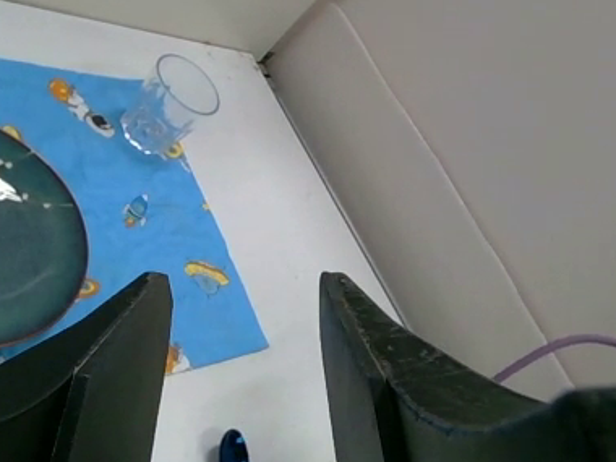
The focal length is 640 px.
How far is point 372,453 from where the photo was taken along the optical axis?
7.9 centimetres

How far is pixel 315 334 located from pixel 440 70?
0.43 meters

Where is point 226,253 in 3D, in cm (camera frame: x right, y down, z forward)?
(-9.4, 2.6, 72.0)

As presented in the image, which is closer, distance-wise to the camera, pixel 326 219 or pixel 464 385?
pixel 464 385

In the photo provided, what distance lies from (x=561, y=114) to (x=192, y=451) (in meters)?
0.62

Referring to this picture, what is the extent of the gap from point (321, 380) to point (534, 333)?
33.3 centimetres

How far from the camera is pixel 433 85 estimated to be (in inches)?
36.67

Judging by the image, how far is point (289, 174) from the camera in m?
0.92

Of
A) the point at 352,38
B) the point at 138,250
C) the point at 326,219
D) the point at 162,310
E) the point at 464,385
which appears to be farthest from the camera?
the point at 352,38

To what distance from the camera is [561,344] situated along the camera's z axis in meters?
0.86

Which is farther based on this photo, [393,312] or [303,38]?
[303,38]

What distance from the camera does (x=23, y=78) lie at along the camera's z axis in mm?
630

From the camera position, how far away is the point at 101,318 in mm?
109

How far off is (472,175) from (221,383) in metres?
0.49

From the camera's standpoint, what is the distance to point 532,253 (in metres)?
0.88

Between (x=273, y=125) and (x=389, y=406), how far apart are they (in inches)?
35.67

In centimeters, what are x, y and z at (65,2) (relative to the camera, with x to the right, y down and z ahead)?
(-28.6, -27.0, 72.3)

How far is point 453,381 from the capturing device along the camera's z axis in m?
0.08

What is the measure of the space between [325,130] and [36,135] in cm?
52.8

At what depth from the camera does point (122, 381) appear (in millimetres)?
101

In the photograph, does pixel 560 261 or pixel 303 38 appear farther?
pixel 303 38

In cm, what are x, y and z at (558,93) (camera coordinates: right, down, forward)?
(32.5, -18.0, 84.0)

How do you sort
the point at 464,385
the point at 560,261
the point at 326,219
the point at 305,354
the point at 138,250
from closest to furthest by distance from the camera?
the point at 464,385 < the point at 138,250 < the point at 305,354 < the point at 560,261 < the point at 326,219
